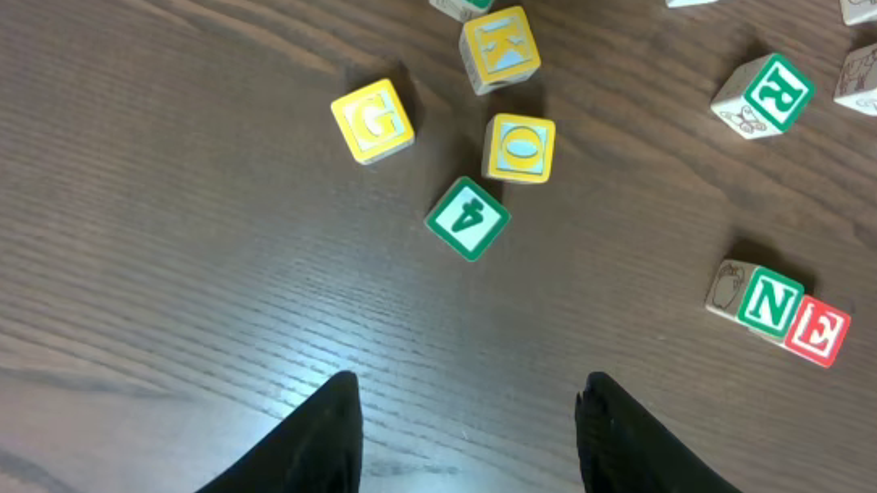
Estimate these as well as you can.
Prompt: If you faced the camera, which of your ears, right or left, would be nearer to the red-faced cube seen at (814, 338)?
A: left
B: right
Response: A

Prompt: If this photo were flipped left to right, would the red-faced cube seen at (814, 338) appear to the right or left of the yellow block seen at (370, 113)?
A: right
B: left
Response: B

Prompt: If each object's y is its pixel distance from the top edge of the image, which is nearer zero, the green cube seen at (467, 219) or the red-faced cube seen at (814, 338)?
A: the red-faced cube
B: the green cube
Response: B

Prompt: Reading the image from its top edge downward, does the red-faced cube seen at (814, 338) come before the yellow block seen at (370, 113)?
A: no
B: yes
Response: A

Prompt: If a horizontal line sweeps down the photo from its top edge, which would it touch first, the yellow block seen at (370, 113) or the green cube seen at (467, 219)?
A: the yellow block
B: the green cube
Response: A

